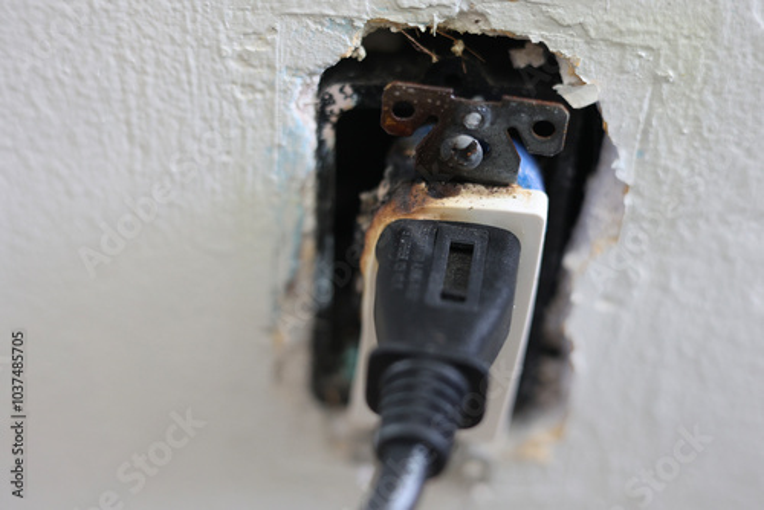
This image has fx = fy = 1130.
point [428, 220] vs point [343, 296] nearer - Point [428, 220]
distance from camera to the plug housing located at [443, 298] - 23.4 cm
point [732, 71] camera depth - 26.0 cm
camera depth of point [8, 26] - 25.8 cm
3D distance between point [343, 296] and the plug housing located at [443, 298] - 7.6 cm
